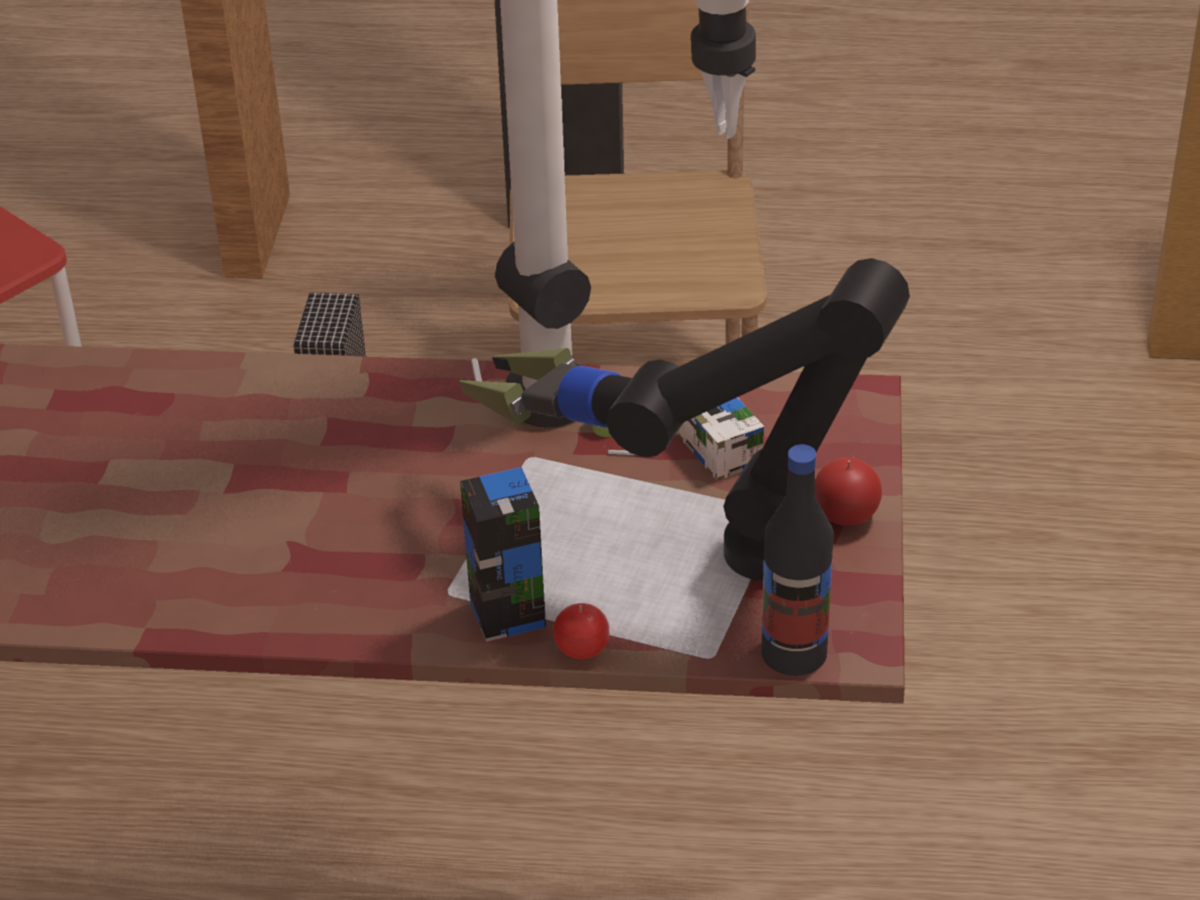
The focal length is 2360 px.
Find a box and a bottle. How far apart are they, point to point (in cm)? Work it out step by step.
Box: at (503, 553), depth ~ 266.7 cm
Bottle: at (797, 574), depth ~ 259.1 cm
Gap across the image ~ 32.7 cm
Depth gap = 266.7 - 259.1 = 7.6 cm
Total distance = sqrt(gap across the image**2 + depth gap**2) = sqrt(32.7**2 + 7.6**2) = 33.6 cm
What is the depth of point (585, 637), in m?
2.683
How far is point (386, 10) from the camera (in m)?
5.694
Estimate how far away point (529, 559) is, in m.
2.685
